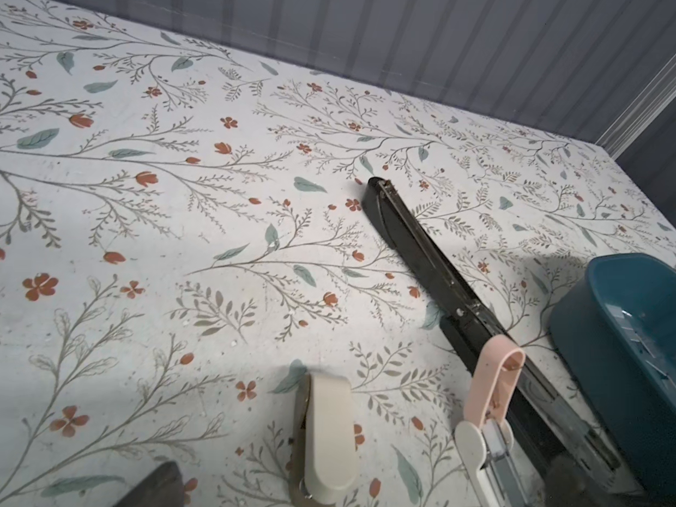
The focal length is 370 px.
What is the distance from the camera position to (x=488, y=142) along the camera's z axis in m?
0.545

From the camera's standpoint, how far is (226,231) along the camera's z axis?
289 millimetres

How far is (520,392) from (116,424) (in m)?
0.255

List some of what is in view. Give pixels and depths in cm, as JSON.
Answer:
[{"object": "closed beige stapler", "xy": [326, 436], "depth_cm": 17.9}]

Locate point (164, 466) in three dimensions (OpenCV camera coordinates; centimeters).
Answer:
(-4.2, 4.9, 9.1)

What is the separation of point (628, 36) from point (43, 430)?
0.860 meters

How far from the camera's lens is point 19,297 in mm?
216

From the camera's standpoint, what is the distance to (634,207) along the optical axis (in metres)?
0.581

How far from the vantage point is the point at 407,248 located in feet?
1.042

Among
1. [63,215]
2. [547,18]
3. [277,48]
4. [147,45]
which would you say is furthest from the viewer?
[547,18]

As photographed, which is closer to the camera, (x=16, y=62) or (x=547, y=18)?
(x=16, y=62)

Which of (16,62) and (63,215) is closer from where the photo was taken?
(63,215)

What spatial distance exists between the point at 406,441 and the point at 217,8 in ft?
1.644

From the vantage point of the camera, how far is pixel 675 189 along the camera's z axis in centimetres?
64.8

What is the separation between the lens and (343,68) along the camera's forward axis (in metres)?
0.556

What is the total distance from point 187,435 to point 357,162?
0.960 ft

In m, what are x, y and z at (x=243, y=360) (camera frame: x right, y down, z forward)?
(-0.058, 0.062, 0.230)

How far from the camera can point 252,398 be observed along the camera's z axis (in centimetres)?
21.8
